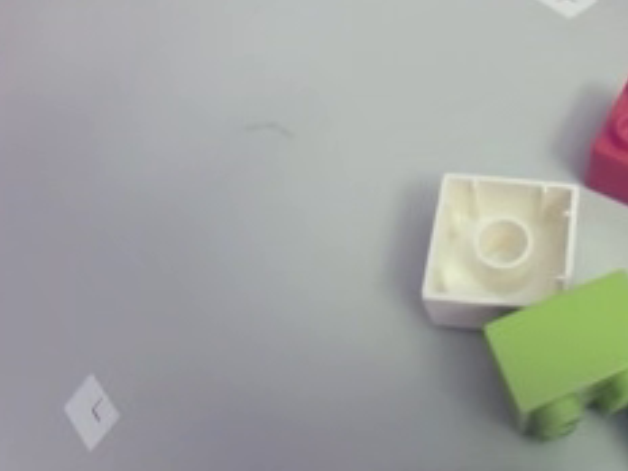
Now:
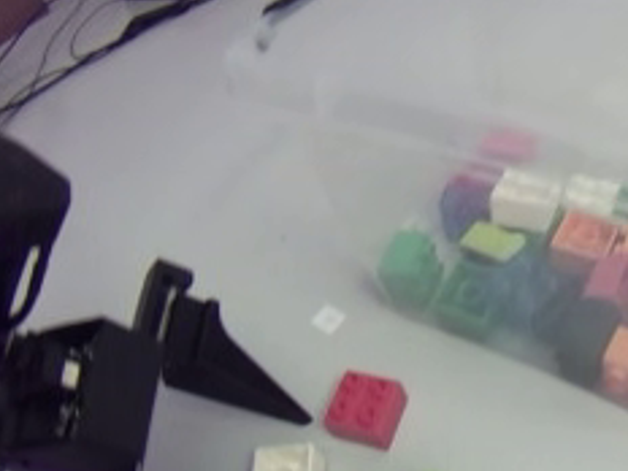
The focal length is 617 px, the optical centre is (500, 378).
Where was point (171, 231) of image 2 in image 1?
out of view
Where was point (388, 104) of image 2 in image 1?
out of view
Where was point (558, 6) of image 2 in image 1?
out of view
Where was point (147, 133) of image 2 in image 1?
out of view
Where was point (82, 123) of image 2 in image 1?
out of view
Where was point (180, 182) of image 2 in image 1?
out of view
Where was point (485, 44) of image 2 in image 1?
out of view
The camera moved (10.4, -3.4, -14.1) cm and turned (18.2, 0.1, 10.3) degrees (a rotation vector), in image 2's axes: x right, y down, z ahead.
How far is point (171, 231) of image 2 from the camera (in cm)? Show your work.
In image 1: out of view, so can't triangulate
Depth by eye ~ 41.6 cm
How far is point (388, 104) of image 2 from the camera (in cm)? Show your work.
In image 1: out of view, so can't triangulate
Depth by eye ~ 17.4 cm
